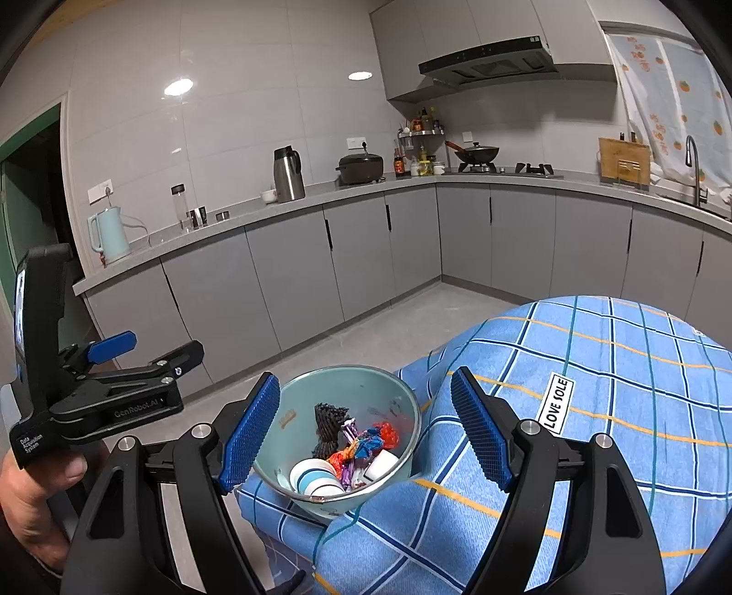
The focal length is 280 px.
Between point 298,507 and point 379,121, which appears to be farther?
point 379,121

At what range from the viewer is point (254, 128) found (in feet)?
4.759

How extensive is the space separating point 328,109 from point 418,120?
762 mm

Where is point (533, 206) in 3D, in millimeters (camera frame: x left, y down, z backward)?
(-897, -493, -1232)

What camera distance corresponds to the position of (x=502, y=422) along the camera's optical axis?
3.16 inches

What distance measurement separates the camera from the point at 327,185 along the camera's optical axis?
1.822 m

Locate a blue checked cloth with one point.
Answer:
[594,412]

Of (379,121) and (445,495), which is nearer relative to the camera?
(445,495)

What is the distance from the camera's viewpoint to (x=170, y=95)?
1.049 m

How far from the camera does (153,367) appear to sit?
0.431ft

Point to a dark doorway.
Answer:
[27,191]

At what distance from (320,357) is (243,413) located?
1390 mm

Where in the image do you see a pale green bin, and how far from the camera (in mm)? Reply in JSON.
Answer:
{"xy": [361, 384], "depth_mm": 420}

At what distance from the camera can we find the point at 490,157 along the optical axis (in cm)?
154.5

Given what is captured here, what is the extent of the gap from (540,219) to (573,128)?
0.807m

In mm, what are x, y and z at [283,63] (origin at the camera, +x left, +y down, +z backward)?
(540, -1619, -1370)

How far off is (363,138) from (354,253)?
1.076m

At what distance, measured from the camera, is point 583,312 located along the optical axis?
0.389 metres

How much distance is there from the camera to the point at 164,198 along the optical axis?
126.9 centimetres

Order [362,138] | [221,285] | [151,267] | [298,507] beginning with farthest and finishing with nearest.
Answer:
[362,138]
[221,285]
[151,267]
[298,507]
